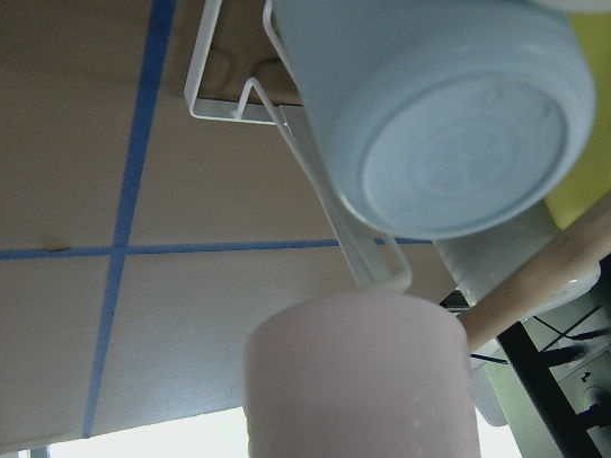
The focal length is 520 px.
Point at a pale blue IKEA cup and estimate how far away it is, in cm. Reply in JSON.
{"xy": [451, 107], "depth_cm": 10.0}
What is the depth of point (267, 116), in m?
0.288
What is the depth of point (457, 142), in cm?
10.8
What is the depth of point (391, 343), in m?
0.116
